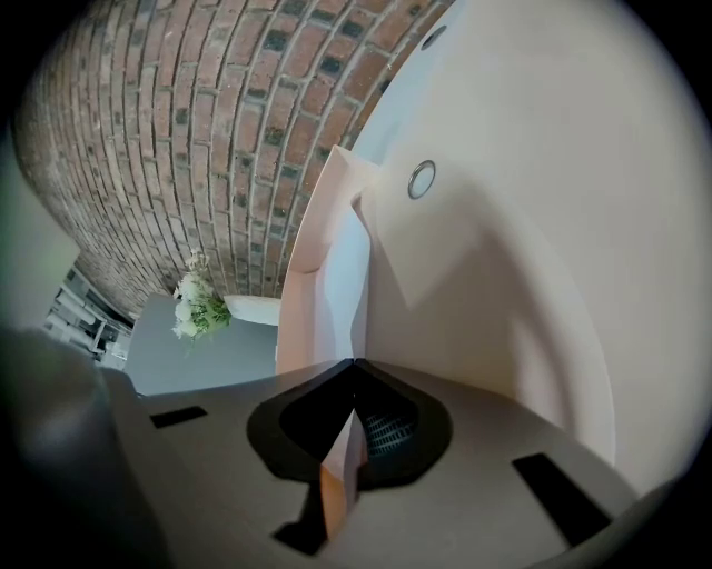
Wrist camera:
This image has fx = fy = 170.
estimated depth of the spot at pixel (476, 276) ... 6.3 centimeters
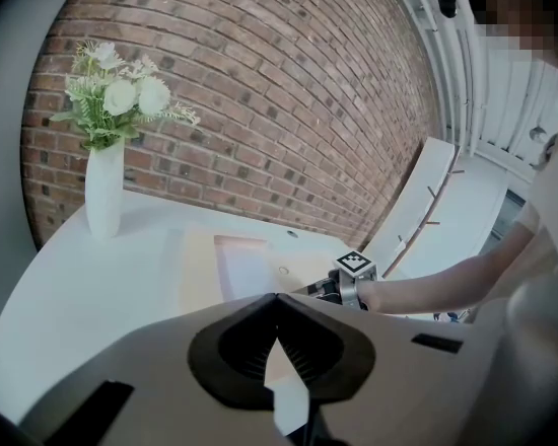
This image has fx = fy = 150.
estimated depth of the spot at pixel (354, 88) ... 51.5 centimeters
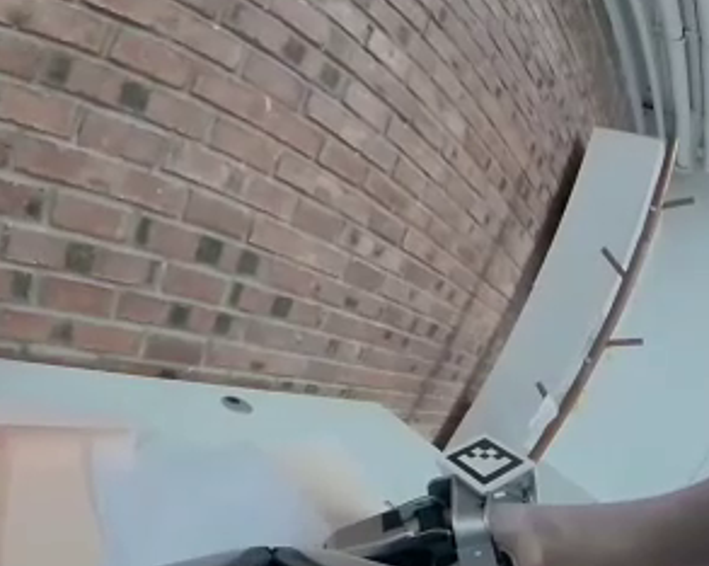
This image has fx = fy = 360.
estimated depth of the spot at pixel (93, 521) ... 21.4 centimeters
